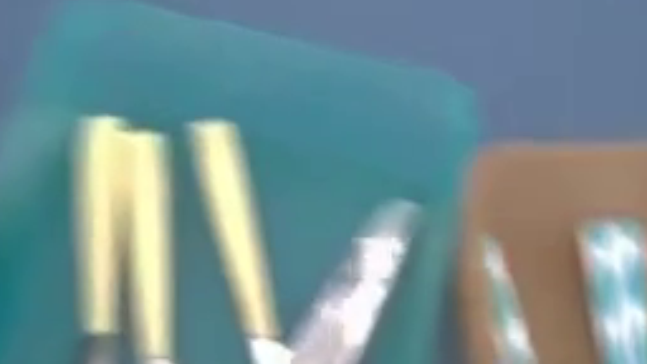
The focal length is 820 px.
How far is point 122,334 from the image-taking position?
35.4 cm

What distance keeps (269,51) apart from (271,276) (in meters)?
0.10

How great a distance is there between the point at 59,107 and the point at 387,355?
0.19 meters

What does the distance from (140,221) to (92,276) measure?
1.32 inches

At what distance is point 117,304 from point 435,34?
22.8cm

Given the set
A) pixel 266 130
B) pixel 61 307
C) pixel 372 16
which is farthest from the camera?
pixel 372 16

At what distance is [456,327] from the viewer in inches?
14.63

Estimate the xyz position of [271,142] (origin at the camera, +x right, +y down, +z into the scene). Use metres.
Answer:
(-0.026, -0.018, 0.414)

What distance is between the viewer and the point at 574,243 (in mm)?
394

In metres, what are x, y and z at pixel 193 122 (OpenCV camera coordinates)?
(-0.064, -0.028, 0.415)

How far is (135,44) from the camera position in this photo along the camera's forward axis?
1.288 feet

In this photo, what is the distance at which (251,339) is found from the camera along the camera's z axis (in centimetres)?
35.5

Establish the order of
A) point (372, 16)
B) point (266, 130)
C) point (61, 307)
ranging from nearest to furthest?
point (61, 307), point (266, 130), point (372, 16)

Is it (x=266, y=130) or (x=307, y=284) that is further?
(x=266, y=130)

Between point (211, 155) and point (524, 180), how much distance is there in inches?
5.81

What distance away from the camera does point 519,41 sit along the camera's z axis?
18.30 inches

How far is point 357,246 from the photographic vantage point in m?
0.38

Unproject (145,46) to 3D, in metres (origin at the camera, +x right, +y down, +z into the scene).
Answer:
(-0.083, -0.062, 0.394)

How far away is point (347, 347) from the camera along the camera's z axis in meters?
0.35

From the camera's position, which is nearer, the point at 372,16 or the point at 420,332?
the point at 420,332

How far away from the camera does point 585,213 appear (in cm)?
38.4

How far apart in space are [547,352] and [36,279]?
0.764ft
